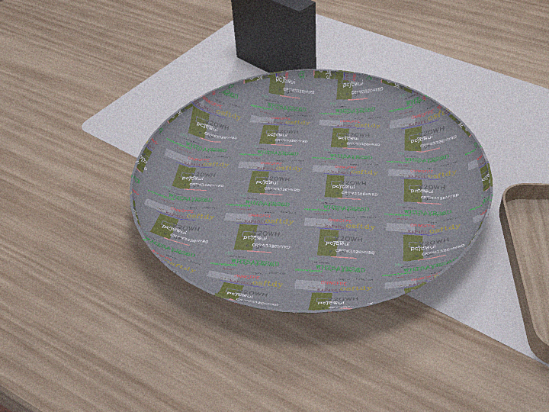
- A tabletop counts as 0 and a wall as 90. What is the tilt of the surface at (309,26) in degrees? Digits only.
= 90
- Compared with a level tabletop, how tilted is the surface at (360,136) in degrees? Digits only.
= 0
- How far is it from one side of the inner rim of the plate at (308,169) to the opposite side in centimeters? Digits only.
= 24.9
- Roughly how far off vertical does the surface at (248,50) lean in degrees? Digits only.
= 0
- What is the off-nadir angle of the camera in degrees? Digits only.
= 46
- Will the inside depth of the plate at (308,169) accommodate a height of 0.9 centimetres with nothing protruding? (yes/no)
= Yes.
